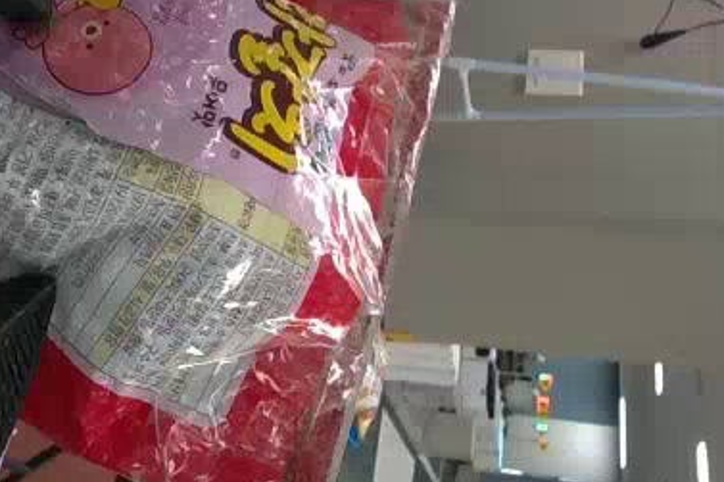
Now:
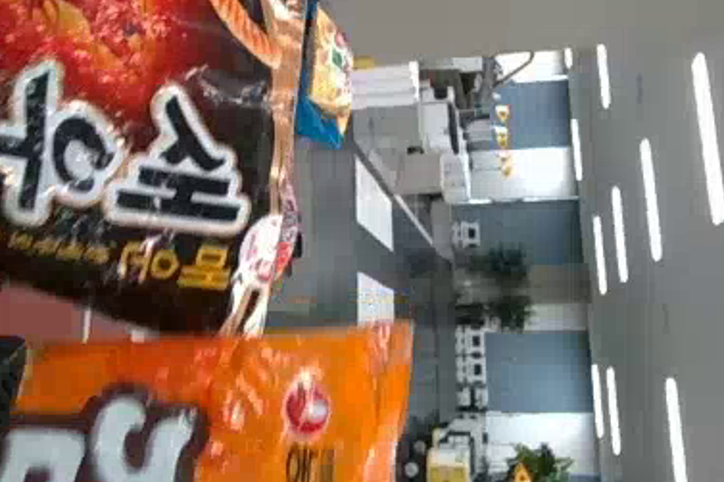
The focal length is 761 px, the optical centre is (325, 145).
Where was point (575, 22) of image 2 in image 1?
[639, 336]
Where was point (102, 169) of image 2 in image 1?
out of view
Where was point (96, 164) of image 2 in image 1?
out of view
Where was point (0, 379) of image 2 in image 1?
on the gripper
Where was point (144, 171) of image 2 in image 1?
out of view
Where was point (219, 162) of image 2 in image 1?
out of view
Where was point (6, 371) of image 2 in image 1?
on the gripper
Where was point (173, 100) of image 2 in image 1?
out of view
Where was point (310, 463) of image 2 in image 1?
out of view
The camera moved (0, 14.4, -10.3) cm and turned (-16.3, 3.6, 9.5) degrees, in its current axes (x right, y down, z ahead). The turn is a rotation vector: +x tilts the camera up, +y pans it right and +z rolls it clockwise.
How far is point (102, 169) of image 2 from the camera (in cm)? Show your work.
Match in image 1: out of view, so can't triangulate
Estimated depth ≈ 22.0 cm
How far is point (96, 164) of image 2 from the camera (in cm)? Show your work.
Match in image 1: out of view, so can't triangulate
Estimated depth ≈ 22.0 cm
